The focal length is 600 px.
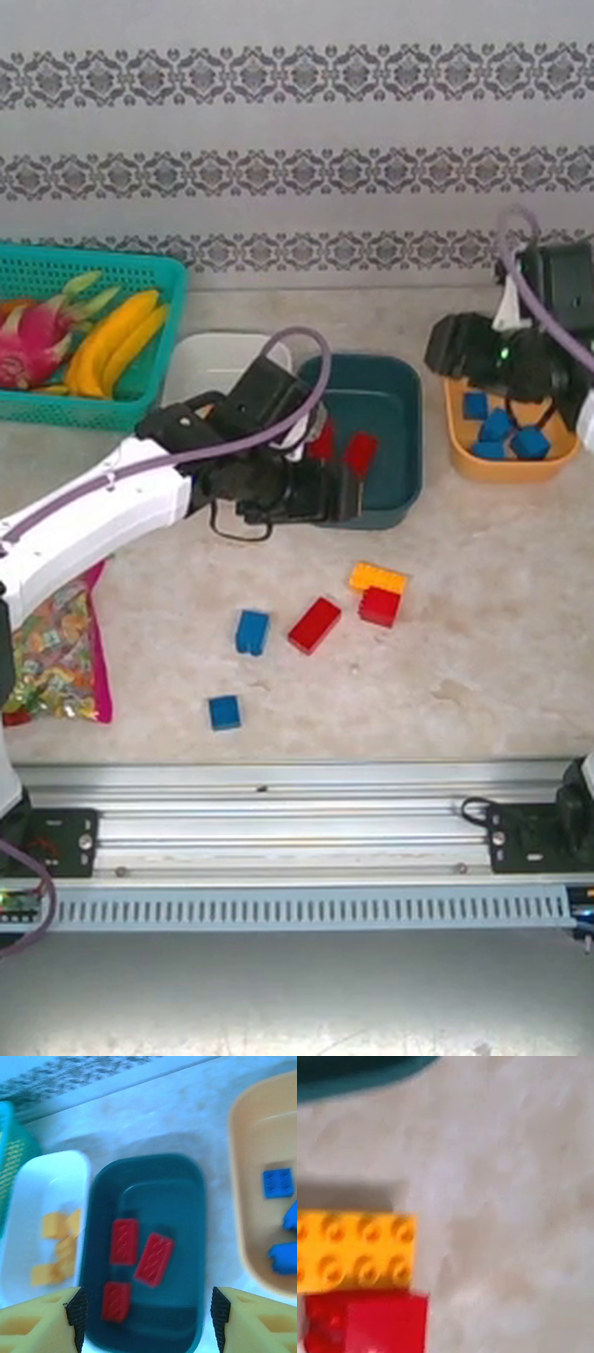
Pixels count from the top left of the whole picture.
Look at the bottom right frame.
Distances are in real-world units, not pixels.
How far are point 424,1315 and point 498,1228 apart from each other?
7.9 centimetres

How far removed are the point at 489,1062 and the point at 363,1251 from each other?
11.8cm

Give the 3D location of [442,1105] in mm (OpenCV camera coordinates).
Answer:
(-2, -46, 283)

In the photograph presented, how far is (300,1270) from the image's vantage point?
8.81 inches

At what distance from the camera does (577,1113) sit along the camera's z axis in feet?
1.106

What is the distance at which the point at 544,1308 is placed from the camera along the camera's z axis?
33.4cm

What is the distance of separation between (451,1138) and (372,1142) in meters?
0.043

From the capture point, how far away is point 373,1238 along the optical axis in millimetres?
242

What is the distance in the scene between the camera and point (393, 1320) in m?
0.239

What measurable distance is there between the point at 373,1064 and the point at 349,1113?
0.198 feet

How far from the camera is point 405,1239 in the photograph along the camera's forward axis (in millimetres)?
252

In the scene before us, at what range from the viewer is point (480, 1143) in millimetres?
299

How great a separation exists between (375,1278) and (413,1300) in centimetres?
1.7

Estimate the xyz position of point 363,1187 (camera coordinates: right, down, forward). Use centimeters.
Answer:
(-3.6, -0.7, 26.1)

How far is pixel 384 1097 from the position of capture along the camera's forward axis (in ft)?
0.866

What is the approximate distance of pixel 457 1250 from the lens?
11.64 inches

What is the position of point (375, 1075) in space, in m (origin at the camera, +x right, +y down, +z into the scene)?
(-0.022, -0.040, 0.184)

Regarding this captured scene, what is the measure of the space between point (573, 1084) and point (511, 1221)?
0.082 metres
